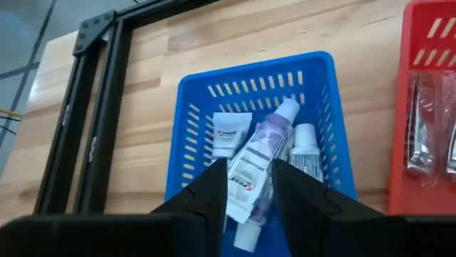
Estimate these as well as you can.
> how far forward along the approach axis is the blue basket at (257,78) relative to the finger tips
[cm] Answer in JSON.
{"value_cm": 7.7}
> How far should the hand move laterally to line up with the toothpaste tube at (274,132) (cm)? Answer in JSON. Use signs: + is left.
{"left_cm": -2.4}
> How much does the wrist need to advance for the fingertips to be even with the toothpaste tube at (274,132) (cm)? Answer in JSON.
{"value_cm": 6.8}
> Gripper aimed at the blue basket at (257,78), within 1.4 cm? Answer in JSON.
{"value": false}
